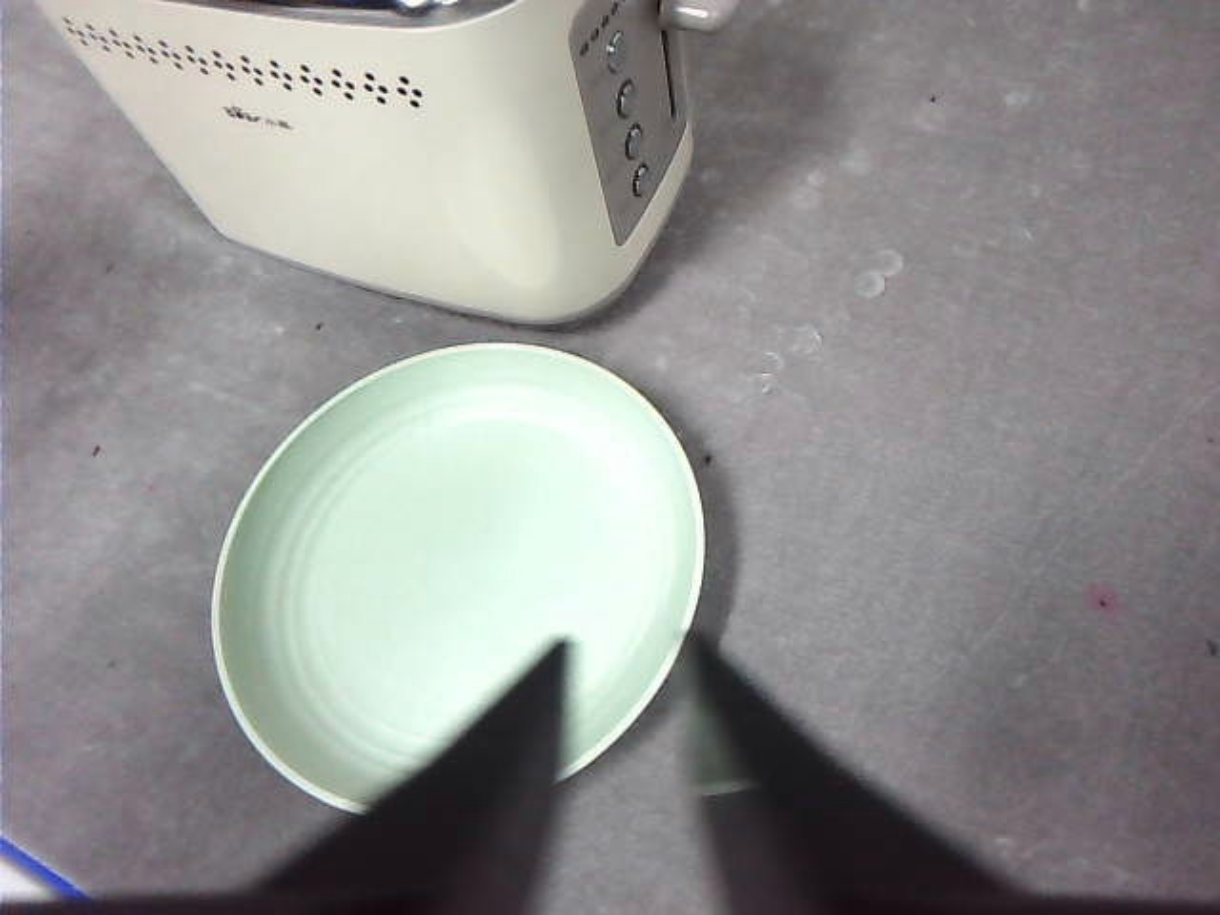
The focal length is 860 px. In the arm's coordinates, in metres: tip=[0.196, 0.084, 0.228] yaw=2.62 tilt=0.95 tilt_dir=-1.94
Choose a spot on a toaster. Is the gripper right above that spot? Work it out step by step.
Toaster: at (481, 157)
Where the gripper would land: (743, 863)
Gap right in the image: about -0.070 m
Gap up in the image: about 0.218 m
Image right, in the arm's axes = (cos(yaw), sin(yaw)) = (cos(2.62), sin(2.62)) = (-0.867, 0.498)
Image up, in the arm's axes = (-sin(yaw), cos(yaw)) = (-0.498, -0.867)
Move = gap right * image right + gap up * image up = -0.070 * (-0.867, 0.498) + 0.218 * (-0.498, -0.867) = (-0.048, -0.224) m
Goal = tip + move = (0.196, 0.084) + (-0.048, -0.224) = (0.148, -0.140) m
Length of the move = sqrt((-0.048)^2 + (-0.224)^2) = 0.229 m
Lined up (within 0.02 m)? 0.229 >= 0.02, so no
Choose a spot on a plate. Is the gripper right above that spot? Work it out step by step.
Plate: at (488, 500)
Where the gripper would land: (743, 863)
Gap right in the image: about -0.099 m
Gap up in the image: about 0.143 m
Image right, in the arm's axes = (cos(yaw), sin(yaw)) = (cos(2.62), sin(2.62)) = (-0.867, 0.498)
Image up, in the arm's axes = (-sin(yaw), cos(yaw)) = (-0.498, -0.867)
Move = gap right * image right + gap up * image up = -0.099 * (-0.867, 0.498) + 0.143 * (-0.498, -0.867) = (0.015, -0.173) m
Goal = tip + move = (0.196, 0.084) + (0.015, -0.173) = (0.211, -0.089) m
Length of the move = sqrt(0.015^2 + (-0.173)^2) = 0.174 m
Lined up (within 0.02 m)? 0.174 >= 0.02, so no
